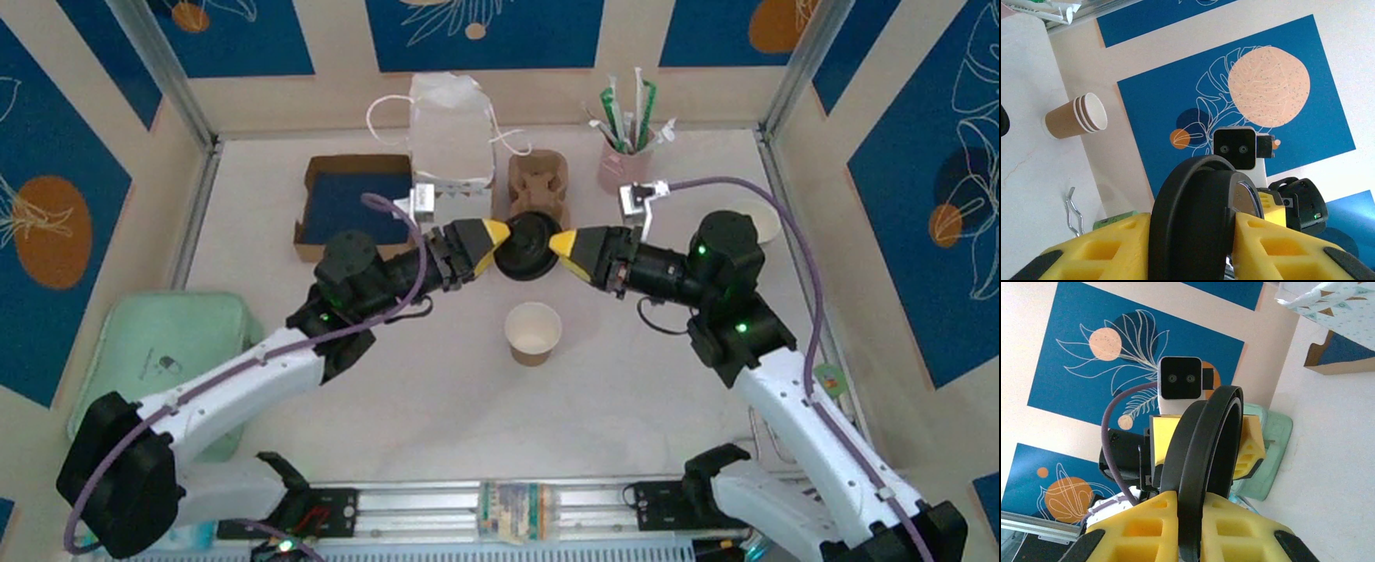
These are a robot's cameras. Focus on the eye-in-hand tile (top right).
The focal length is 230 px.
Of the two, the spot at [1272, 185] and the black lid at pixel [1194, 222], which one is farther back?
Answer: The spot at [1272, 185].
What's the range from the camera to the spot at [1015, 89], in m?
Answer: About 0.458 m.
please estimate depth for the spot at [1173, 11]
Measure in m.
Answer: Approximately 0.690 m.
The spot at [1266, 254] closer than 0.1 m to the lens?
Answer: Yep
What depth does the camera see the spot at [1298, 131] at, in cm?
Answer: The camera is 67.4 cm from the spot at [1298, 131].
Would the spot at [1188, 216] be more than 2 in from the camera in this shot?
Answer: Yep
